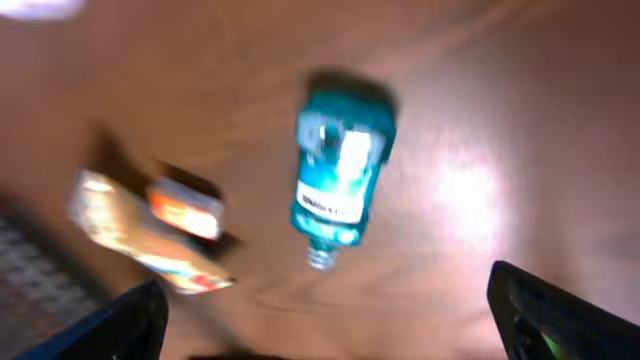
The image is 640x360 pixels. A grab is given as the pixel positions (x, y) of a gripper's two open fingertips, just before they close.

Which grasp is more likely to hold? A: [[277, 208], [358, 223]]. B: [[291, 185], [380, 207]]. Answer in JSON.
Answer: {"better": "B", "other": "finger_hits_object"}

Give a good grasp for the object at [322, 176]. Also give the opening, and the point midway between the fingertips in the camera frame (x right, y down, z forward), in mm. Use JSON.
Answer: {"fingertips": [[292, 176], [383, 202]], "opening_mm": 90, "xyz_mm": [18, 10, 306]}

